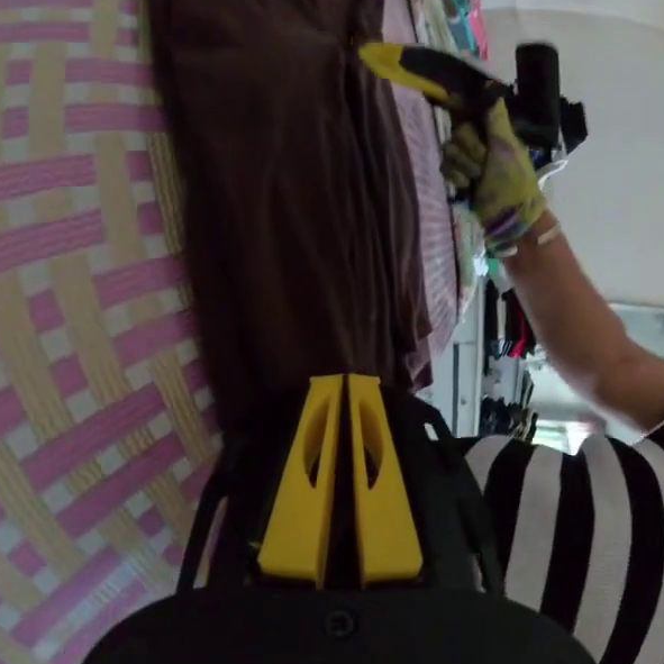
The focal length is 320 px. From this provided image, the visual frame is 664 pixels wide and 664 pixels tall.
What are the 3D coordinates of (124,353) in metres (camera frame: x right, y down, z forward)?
(-0.096, 0.007, 0.130)

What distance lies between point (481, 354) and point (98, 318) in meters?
1.913

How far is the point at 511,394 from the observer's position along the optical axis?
194.4 cm

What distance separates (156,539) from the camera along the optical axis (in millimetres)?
130

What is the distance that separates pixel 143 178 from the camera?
0.135m

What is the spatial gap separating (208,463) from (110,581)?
87mm

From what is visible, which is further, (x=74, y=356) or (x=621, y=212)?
(x=621, y=212)

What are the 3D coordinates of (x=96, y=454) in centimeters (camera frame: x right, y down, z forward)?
(-10.7, 5.0, 11.2)

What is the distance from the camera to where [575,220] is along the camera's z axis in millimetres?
1772

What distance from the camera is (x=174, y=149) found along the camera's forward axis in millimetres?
148

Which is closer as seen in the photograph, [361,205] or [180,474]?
[180,474]

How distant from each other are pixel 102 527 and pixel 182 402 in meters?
0.076

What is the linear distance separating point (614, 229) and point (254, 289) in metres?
2.573

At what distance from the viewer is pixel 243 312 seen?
177mm

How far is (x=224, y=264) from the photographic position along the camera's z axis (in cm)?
17.0

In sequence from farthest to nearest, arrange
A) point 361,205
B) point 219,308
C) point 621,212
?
point 621,212 > point 361,205 > point 219,308

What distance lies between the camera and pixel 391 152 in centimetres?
36.3

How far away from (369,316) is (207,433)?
0.215 metres

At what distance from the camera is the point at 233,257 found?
0.168 metres

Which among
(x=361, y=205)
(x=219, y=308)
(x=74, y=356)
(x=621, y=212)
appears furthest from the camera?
(x=621, y=212)

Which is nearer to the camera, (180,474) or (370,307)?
(180,474)

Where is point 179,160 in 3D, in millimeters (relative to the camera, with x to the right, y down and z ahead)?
(-83, -95, 150)

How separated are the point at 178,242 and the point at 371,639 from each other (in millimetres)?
178
